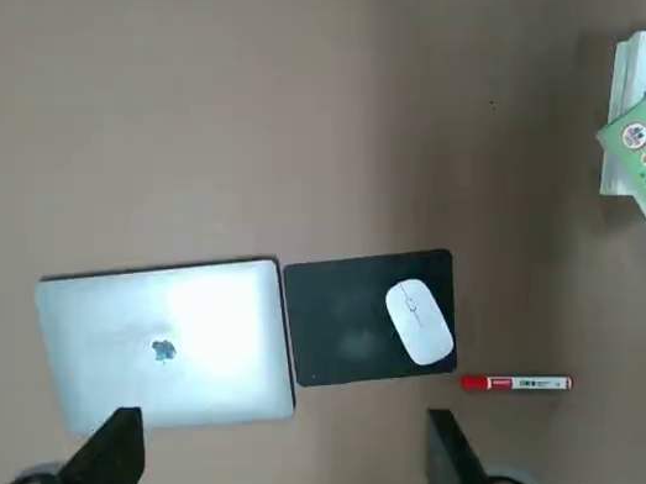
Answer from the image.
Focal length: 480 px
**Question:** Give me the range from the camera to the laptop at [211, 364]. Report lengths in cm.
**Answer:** 60.3

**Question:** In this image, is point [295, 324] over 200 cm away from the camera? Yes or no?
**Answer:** no

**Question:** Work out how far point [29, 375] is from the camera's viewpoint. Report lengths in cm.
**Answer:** 61.1

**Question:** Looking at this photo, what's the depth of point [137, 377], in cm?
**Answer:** 60.4

